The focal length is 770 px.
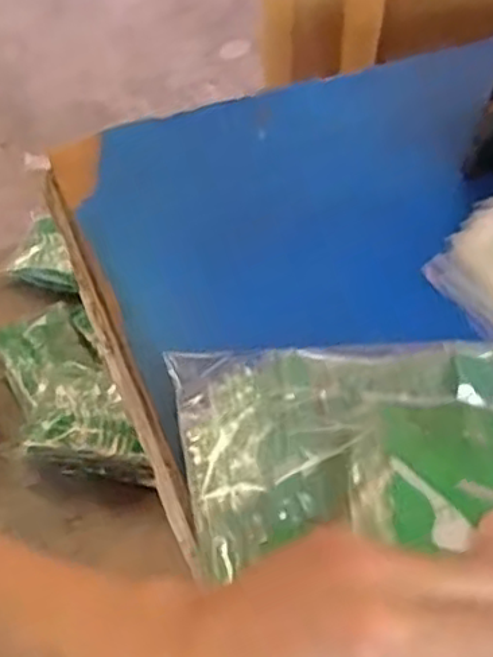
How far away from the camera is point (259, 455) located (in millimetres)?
440

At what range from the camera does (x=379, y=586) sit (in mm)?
239

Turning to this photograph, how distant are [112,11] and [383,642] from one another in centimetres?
215.6

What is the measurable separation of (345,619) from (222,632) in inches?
1.93

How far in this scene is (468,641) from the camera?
0.24 m

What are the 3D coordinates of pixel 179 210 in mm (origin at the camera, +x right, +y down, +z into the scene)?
(-54, -89, 651)

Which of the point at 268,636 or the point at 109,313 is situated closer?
the point at 268,636

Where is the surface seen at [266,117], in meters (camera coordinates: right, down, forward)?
(0.017, -0.173, 0.707)

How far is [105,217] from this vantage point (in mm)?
655

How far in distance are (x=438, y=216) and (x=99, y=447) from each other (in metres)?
0.78

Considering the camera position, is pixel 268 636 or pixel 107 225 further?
pixel 107 225

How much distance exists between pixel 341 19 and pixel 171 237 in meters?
0.51

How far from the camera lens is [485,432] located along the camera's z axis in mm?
403

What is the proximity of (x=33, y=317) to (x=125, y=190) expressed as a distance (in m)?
0.89

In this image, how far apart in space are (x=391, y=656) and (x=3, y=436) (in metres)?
1.21

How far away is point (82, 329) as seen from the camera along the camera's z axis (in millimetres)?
1453

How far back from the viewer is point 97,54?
2114mm

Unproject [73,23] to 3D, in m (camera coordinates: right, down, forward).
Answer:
(-0.445, -0.756, 2.165)

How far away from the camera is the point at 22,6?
87.12 inches

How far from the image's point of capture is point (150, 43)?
2.16 m
